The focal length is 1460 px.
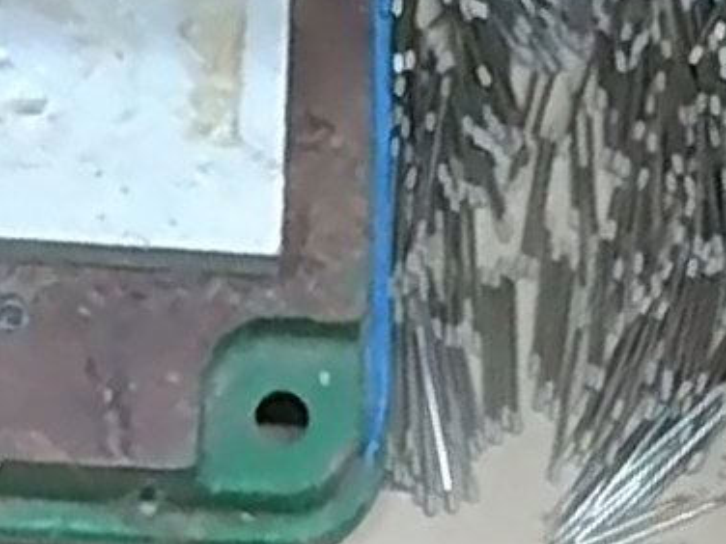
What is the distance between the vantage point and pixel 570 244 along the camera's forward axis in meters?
0.37

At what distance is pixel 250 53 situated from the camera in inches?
12.68

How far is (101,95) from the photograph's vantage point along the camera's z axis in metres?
0.31

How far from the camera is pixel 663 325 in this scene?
36.4cm

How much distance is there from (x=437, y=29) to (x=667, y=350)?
104 millimetres

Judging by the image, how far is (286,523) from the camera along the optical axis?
321mm

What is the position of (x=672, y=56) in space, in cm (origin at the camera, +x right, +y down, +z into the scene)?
(8.1, -5.6, 39.3)

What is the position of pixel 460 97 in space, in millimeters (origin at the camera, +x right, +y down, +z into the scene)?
(25, -45, 383)

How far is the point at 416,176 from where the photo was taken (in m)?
0.37

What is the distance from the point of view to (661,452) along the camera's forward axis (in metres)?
0.35

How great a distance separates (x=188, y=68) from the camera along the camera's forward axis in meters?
0.32

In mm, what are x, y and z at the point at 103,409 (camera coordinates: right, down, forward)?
(-54, 28, 298)

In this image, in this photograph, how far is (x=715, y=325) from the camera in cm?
36.5

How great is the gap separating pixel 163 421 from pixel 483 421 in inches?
3.40
